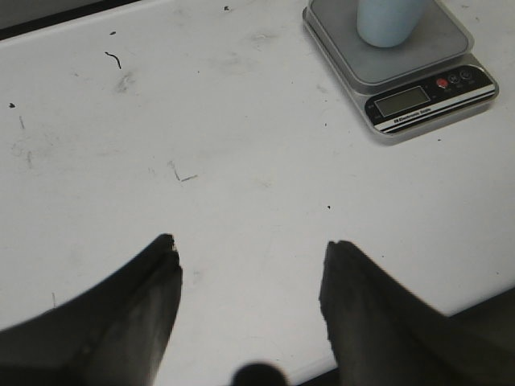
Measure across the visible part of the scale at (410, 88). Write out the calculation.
Actual size ≈ 14.8 cm
Edge pixels: (346, 87), (455, 18)
Size in pixels = √((455 − 346)² + (87 − 18)²) = 129 px
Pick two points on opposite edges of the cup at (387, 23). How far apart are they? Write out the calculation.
Actual size ≈ 5.7 cm
Edge pixels: (357, 23), (416, 23)
Size in pixels = 416 − 357 = 59 px
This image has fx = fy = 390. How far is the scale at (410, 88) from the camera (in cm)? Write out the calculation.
Distance = focal length × actual size ÷ size in pixels = 390 × 14.8 ÷ 129 = 44.7 cm
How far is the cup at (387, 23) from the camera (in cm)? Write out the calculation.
Distance = focal length × actual size ÷ size in pixels = 390 × 5.7 ÷ 59 = 37.7 cm
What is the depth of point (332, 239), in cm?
36.5
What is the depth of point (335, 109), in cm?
43.3
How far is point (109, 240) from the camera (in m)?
0.373
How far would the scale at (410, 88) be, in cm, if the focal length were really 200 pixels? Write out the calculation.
Distance = focal length × actual size ÷ size in pixels = 200 × 14.8 ÷ 129 = 22.9 cm
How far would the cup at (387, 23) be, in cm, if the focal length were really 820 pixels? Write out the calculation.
Distance = focal length × actual size ÷ size in pixels = 820 × 5.7 ÷ 59 = 79.2 cm
